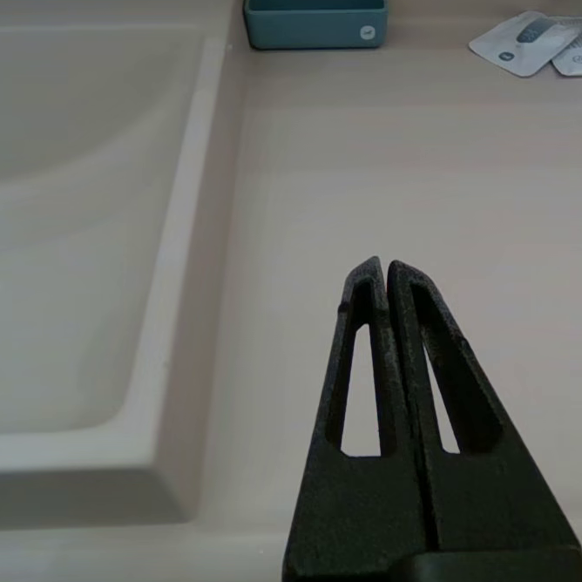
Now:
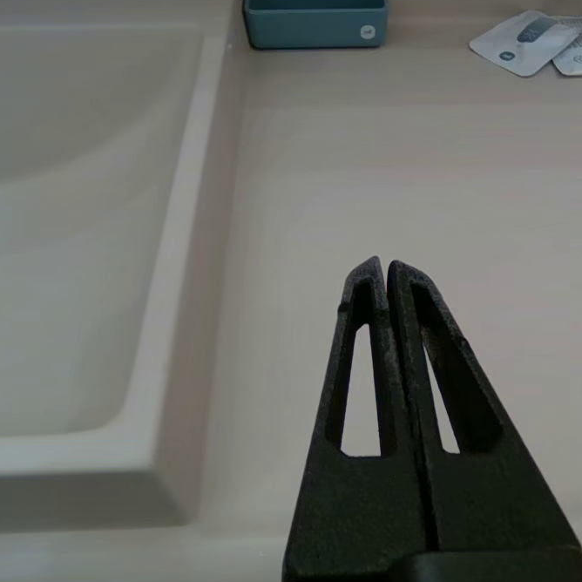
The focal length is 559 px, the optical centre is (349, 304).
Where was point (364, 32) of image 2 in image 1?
[364, 33]
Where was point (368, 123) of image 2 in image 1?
[368, 123]
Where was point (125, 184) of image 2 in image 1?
[126, 184]
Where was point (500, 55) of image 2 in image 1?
[499, 55]
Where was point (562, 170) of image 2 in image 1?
[561, 170]
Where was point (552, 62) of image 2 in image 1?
[551, 62]
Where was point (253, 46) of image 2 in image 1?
[253, 47]
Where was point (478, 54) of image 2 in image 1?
[478, 54]
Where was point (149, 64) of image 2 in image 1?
[150, 64]
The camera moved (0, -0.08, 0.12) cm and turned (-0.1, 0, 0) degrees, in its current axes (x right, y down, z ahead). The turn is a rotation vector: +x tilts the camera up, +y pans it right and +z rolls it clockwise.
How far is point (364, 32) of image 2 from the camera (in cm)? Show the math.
In image 1: (364, 33)
Lens distortion: small
Corrected for the turn = (364, 33) rotated by (0.1, 0, 0) degrees = (364, 32)
Parallax in x = 364 - 364 = 0 px, too small to triangulate
Depth ≈ 46.3 cm
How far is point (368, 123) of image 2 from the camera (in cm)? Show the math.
In image 1: (368, 123)
Lens distortion: small
Corrected for the turn = (368, 123) rotated by (0.1, 0, 0) degrees = (368, 122)
Parallax in y = 122 - 123 = -1 px, too small to triangulate
Depth ≈ 41.7 cm
